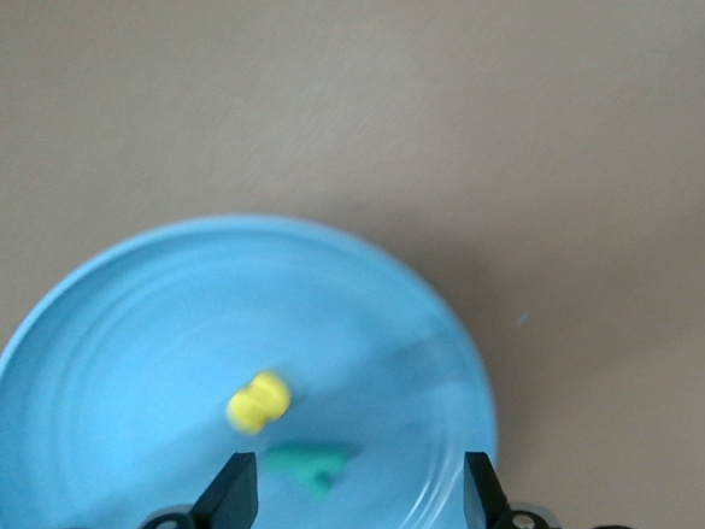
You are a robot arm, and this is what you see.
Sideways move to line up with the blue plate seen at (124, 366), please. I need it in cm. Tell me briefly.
It's 9.7 centimeters to the left.
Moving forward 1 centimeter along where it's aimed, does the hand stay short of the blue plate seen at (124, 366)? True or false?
true
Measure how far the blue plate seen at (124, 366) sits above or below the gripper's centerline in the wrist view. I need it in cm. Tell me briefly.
Estimate: 3.1 centimeters up.
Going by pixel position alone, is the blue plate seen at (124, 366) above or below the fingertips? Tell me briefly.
The blue plate seen at (124, 366) appears above the fingertips in the photo.
